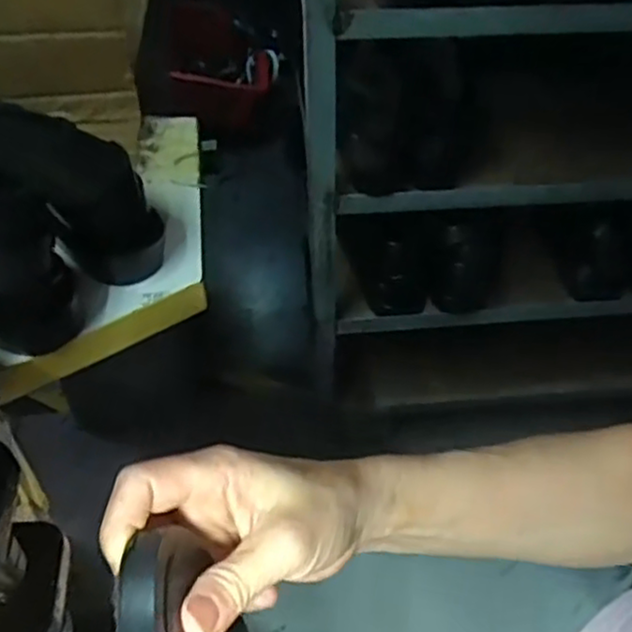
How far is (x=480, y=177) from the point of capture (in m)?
0.911

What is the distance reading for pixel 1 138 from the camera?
0.636 metres

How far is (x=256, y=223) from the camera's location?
154.8 centimetres

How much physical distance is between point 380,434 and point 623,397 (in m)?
0.427

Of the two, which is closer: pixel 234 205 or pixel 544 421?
pixel 544 421

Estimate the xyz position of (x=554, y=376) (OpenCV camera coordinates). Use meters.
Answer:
(0.395, 0.099, 1.117)

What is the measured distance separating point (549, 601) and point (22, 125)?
618mm

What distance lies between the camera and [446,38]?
0.673m

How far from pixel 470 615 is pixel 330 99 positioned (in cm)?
50.7

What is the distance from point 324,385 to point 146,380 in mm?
334

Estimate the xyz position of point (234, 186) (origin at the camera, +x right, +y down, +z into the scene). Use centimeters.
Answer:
(-18.3, -29.6, 154.0)

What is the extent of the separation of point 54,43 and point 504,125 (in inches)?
20.71

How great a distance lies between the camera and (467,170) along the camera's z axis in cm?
89.1

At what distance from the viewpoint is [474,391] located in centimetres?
111.3

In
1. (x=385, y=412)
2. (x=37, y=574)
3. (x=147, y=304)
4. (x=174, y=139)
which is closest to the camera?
(x=37, y=574)

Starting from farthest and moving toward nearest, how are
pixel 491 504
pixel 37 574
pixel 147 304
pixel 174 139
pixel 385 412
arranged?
pixel 385 412 > pixel 174 139 > pixel 147 304 > pixel 491 504 > pixel 37 574

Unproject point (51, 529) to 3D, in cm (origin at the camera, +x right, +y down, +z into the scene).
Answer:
(-5.9, 4.8, 16.1)

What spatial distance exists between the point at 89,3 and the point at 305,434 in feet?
2.482

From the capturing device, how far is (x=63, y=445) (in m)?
1.305

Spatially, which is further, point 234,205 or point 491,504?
point 234,205

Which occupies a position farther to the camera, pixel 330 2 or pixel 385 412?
pixel 385 412

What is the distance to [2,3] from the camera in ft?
2.146

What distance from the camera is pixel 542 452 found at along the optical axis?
39.8 cm
